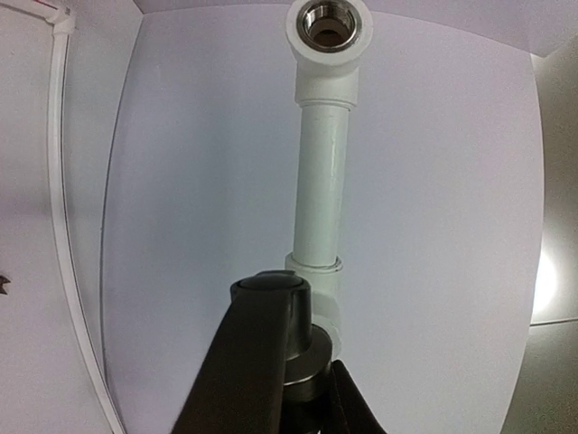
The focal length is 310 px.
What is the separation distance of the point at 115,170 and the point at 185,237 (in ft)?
0.67

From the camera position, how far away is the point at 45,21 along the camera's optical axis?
287mm

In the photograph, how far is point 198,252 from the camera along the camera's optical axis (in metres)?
0.54

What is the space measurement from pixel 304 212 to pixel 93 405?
616mm

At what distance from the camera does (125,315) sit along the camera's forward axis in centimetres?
54.6

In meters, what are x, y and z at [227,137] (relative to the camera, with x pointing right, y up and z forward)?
(-0.101, 0.144, 0.542)

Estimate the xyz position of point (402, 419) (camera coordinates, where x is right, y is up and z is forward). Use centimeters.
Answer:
(24.5, -41.3, 51.3)

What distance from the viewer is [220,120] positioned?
0.54m

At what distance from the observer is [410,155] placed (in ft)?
1.73

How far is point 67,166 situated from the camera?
1.355 feet

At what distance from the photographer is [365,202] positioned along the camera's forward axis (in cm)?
53.0

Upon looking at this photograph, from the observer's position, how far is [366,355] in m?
0.52

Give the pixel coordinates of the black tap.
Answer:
(287, 336)

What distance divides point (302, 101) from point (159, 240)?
470mm

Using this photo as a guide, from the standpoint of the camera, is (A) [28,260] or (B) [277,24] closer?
(A) [28,260]

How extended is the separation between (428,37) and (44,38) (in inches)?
27.49

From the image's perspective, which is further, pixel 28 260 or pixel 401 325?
pixel 401 325

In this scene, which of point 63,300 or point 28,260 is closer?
point 28,260
